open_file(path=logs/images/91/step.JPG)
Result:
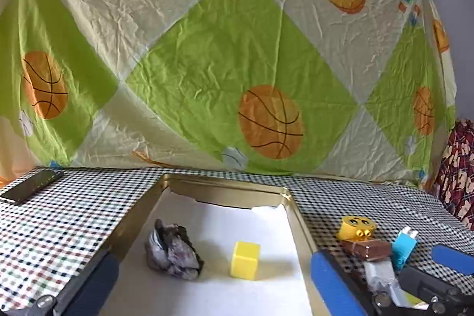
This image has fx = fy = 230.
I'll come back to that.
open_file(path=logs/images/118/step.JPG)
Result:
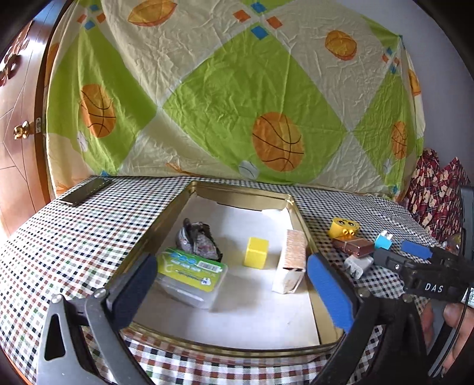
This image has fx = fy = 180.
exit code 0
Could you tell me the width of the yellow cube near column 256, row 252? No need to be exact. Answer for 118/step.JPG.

3 centimeters

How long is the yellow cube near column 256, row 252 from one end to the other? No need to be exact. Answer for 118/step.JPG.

4 centimeters

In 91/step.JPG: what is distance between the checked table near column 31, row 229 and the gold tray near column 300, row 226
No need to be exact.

37 centimeters

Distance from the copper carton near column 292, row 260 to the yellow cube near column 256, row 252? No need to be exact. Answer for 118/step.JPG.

5 centimeters

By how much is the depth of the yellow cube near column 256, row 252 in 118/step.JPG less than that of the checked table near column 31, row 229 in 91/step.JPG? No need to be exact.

5 centimeters

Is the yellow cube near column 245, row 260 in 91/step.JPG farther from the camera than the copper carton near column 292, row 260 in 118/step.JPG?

yep

